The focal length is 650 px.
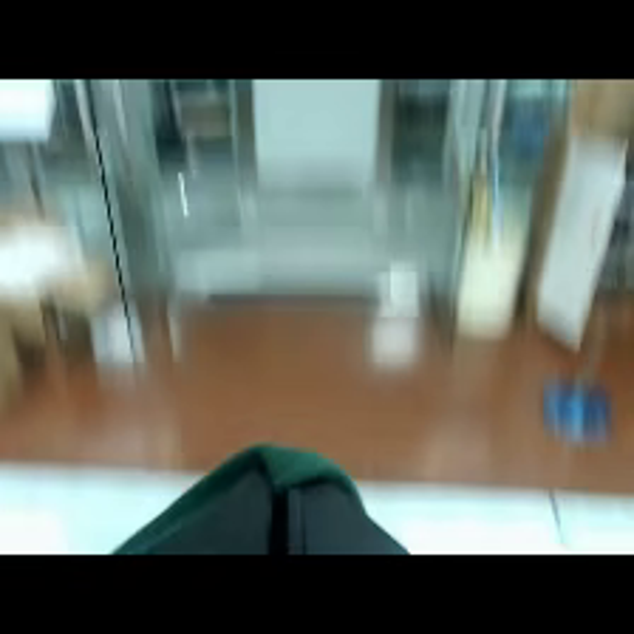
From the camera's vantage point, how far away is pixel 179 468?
1024 mm

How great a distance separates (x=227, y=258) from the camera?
1488 mm

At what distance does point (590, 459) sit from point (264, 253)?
2.619 feet

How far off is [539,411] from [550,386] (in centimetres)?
8.4

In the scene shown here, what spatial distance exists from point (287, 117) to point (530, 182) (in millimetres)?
496

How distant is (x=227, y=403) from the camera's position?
1.168 m

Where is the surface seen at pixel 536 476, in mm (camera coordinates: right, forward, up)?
(397, 989, -190)

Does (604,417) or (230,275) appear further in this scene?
(230,275)

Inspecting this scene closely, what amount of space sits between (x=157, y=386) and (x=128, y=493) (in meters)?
0.291

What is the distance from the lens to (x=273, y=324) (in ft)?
4.547

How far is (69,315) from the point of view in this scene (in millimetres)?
1350

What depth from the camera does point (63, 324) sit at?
1348mm

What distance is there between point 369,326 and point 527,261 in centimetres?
34.7

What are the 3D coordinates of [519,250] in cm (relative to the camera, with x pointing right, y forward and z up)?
(49.5, 131.6, 20.6)

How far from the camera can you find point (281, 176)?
1400 millimetres

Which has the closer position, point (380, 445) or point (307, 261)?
point (380, 445)

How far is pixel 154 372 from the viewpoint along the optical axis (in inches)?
49.36

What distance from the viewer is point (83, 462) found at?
1.035 metres

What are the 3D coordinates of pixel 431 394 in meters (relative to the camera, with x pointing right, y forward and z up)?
(0.282, 1.172, -0.077)

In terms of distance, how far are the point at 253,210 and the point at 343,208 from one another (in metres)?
0.200
